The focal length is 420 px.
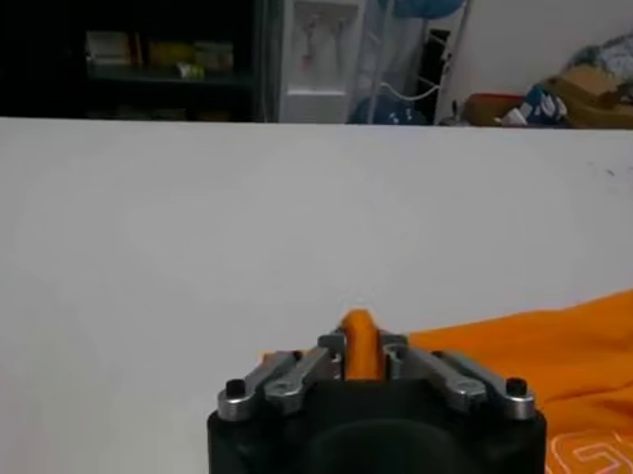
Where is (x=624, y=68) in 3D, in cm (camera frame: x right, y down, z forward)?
(163.1, -89.0, 213.1)

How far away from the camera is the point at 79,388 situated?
269mm

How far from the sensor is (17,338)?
293 millimetres

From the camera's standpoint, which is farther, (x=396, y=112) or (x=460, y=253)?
(x=396, y=112)

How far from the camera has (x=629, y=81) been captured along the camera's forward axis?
213.2 cm

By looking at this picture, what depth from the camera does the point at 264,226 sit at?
0.41 m

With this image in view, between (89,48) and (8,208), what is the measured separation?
1.45m

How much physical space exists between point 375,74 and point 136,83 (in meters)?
0.93

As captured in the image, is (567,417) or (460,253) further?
(460,253)

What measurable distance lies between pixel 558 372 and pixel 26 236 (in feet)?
1.44

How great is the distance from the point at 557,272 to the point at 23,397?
1.456 feet

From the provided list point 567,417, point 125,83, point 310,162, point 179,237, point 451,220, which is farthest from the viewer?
point 125,83

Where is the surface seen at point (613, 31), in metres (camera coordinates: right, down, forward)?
(1.650, -1.144, 2.246)

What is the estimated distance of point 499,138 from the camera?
65.7 cm

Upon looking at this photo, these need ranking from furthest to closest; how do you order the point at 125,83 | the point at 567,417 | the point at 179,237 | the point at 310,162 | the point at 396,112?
the point at 396,112, the point at 125,83, the point at 310,162, the point at 179,237, the point at 567,417

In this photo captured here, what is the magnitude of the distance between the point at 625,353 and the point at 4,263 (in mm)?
494

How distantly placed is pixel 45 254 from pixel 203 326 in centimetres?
15.2

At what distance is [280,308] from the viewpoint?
33.6 centimetres

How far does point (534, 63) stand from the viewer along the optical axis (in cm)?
225.1

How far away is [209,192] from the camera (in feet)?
1.48

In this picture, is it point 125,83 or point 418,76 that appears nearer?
point 125,83

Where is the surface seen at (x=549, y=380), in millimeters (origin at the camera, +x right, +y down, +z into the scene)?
(164, 101, 285)

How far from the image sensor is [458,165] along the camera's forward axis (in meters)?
0.57
